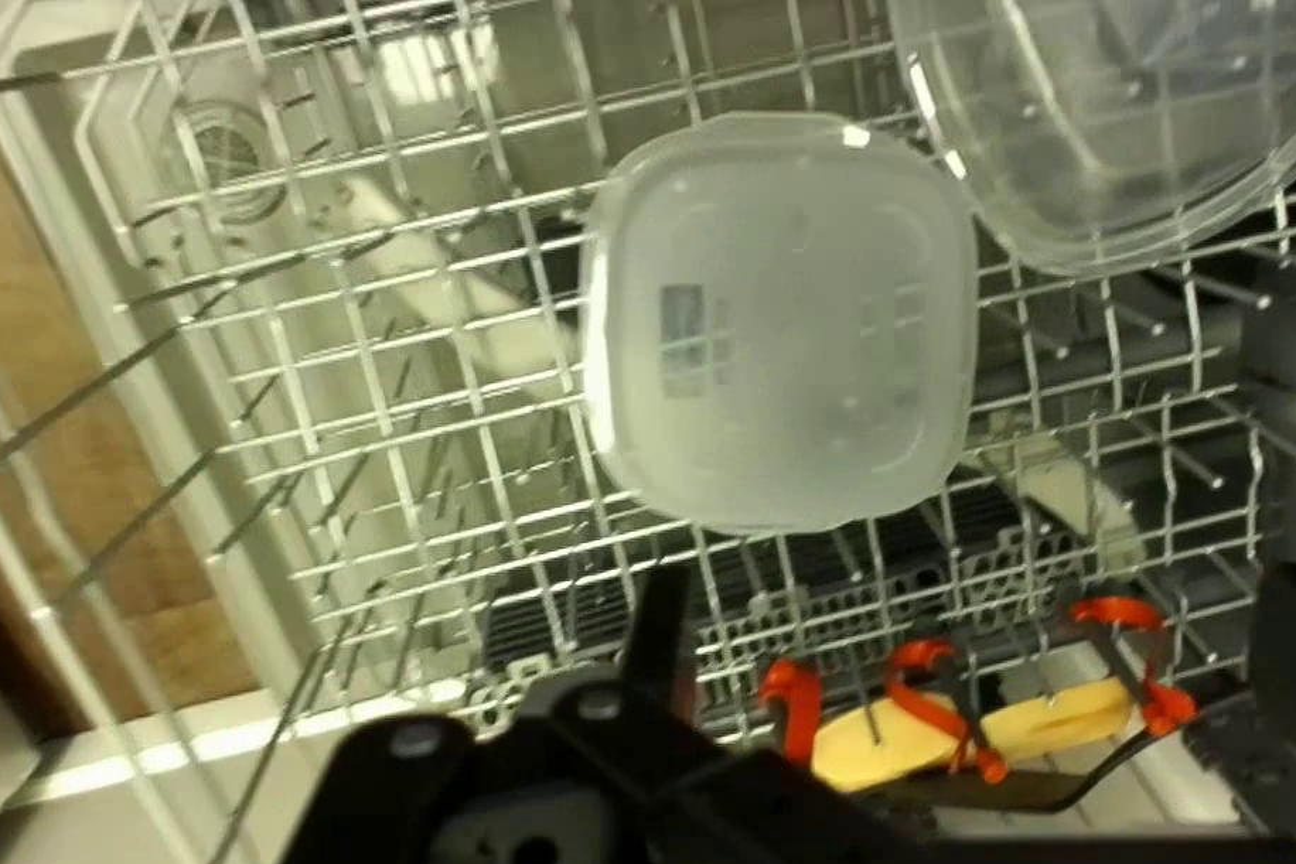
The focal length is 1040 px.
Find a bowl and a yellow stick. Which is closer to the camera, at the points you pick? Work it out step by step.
Bowl: pixel (783, 331), depth ≈ 38.3 cm
Yellow stick: pixel (1057, 719), depth ≈ 57.2 cm
Compare the depths: 38.3 < 57.2
Closer to the camera: bowl
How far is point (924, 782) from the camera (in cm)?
54.1
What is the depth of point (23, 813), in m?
0.972
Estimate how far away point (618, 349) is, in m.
0.376
